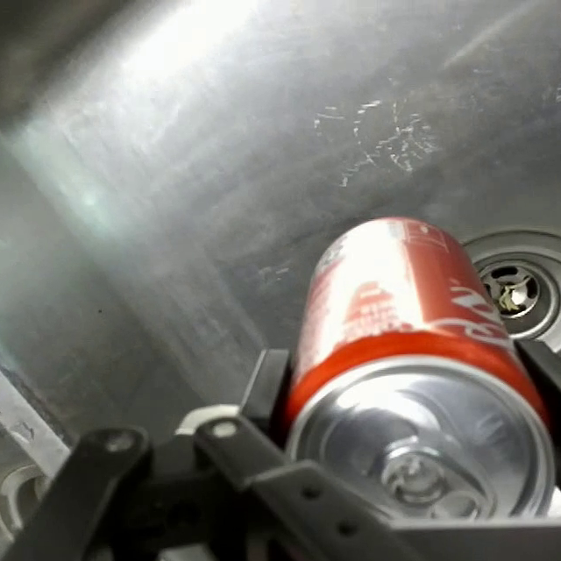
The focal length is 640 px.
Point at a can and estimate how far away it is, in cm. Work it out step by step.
Pixel: (414, 413)
Endpoints: (293, 365), (524, 369)
Size in pixels = sqrt((524 - 293)^2 + (369 - 365)^2) = 231 px
Real size: about 5.0 cm
Depth = focal length * real size / size in pixels = 640 * 5.0 / 231 = 13.9 cm
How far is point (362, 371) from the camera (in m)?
0.131
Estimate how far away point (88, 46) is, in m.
0.329
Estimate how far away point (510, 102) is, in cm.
30.5
